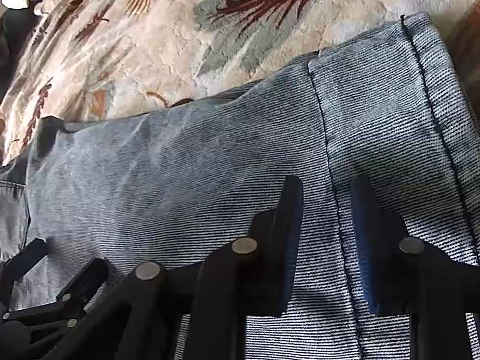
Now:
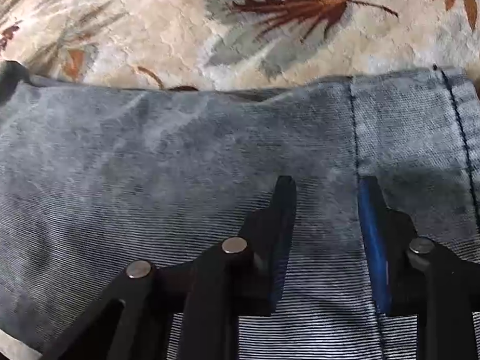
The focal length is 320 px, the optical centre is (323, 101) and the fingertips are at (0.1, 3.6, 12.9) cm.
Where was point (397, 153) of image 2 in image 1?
[361, 123]
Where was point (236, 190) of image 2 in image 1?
[218, 188]
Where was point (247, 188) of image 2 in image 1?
[226, 184]
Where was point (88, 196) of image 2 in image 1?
[116, 217]
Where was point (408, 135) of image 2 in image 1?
[372, 101]
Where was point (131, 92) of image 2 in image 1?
[139, 117]
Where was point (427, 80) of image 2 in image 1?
[387, 36]
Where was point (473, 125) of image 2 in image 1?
[436, 77]
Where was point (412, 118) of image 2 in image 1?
[375, 81]
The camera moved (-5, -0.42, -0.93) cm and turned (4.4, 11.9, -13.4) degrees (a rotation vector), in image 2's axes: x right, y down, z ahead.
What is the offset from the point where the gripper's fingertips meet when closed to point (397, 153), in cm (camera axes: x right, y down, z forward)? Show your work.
Same point in image 1: (361, 123)
Lens distortion: small
Without the rotation = (361, 123) rotated by (-4.4, -11.9, 13.4) degrees = (286, 148)
Shift in x = 286 - 397 = -111 px
Pixels from centre = 286 - 323 = -37 px
Depth = (focal length × move right - pixels from centre × move ahead) / shift = (320 × (-5) - (-37) × (-0.93)) / (-111) = (-1600 - 34.41) / (-111) = -1634.41 / (-111) = 14.7 cm
Right of the camera = (x - centre x) × depth / focal length = (397 - 323) × 14.7 / 320 = 3.4 cm
Down from the camera = (y - centre y) × depth / focal length = (153 - 101) × 14.7 / 320 = 2.4 cm
From the fingertips = (right, down, depth) - fingertips = (3.4, 2.4, 14.7) - (0.1, 3.6, 12.9) = (3.3, -1.2, 1.8) cm
Between the fingers? no
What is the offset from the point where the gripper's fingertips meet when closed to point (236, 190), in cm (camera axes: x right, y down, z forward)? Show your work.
Same point in image 1: (218, 188)
Lens distortion: small
Without the rotation = (218, 188) rotated by (-4.4, -11.9, 13.4) degrees = (111, 187)
Shift in x = 111 - 236 = -125 px
Pixels from centre = 111 - 323 = -212 px
Depth = (focal length × move right - pixels from centre × move ahead) / shift = (320 × (-5) - (-212) × (-0.93)) / (-125) = (-1600 - 197.16) / (-125) = -1797.16 / (-125) = 14.4 cm
Right of the camera ≈ -4.2 cm
Down from the camera ≈ 4.2 cm
From the fingertips = (right, down, depth) - fingertips = (-4.2, 4.2, 14.4) - (0.1, 3.6, 12.9) = (-4.3, 0.6, 1.5) cm
Between the fingers? maybe
